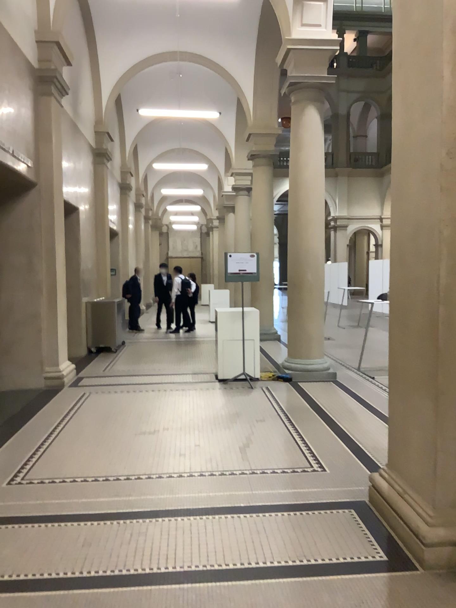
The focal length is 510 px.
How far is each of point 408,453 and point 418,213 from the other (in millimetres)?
1349

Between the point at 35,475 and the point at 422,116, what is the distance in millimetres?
3593

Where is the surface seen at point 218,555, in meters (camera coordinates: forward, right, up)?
(2.75, -0.05, -1.40)

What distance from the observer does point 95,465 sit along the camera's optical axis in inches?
157

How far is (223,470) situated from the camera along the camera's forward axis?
392 centimetres

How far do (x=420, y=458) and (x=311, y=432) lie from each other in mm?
1915

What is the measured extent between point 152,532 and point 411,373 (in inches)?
70.0

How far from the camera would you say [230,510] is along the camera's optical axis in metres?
3.28

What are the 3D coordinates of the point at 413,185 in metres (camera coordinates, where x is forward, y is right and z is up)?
(2.81, 1.03, 0.62)

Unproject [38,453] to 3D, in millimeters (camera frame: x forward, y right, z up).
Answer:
(4219, -1573, -1301)

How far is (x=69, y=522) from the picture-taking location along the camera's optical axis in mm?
3145

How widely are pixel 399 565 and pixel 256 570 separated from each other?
2.46 ft

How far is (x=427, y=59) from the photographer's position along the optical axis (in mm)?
2652

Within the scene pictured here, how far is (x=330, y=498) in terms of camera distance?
3.44m

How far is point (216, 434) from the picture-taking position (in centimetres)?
462

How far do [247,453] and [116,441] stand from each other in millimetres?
1166

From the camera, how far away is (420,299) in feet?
9.34

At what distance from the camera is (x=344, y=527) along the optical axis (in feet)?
10.0
